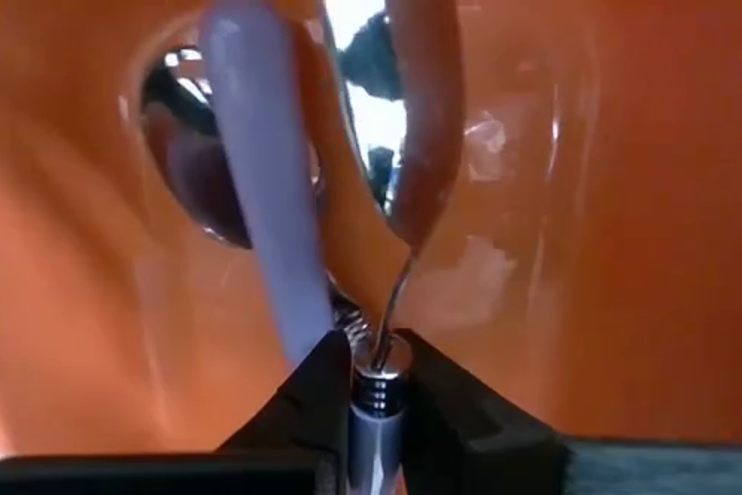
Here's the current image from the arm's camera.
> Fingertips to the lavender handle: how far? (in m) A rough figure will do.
0.04 meters.
